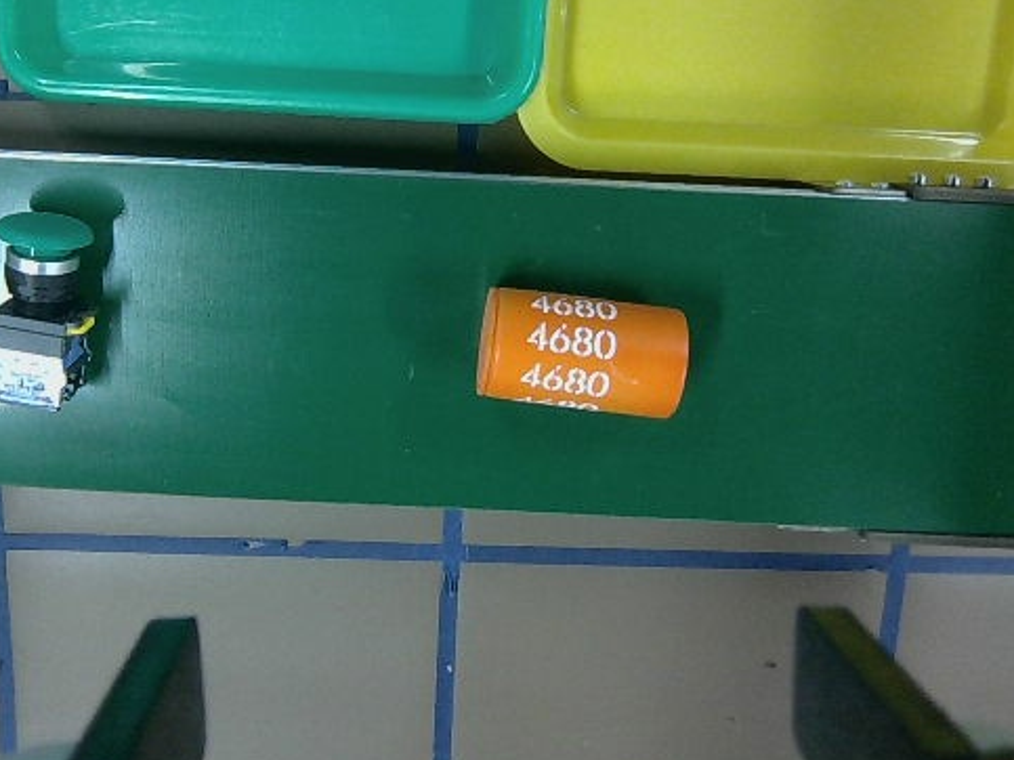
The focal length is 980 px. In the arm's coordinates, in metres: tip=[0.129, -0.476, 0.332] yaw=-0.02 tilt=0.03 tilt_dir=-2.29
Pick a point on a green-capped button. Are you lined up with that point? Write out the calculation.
Green-capped button: at (40, 236)
Where the gripper would land: (460, 333)
Offset right in the picture ~ -0.175 m
Offset up in the picture ~ 0.048 m
Picture right, in the arm's axes = (cos(yaw), sin(yaw)) = (cos(-0.02), sin(-0.02)) = (1.000, -0.020)
Picture up, in the arm's axes = (-sin(yaw), cos(yaw)) = (0.020, 1.000)
Move = offset right * picture right + offset up * picture up = -0.175 * (1.000, -0.020) + 0.048 * (0.020, 1.000) = (-0.174, 0.052) m
Target = tip + move = (0.129, -0.476) + (-0.174, 0.052) = (-0.045, -0.424) m
Length of the move = sqrt((-0.174)**2 + 0.052**2) = 0.182 m
Lined up (within 0.02 m)? 0.182 >= 0.02, so no
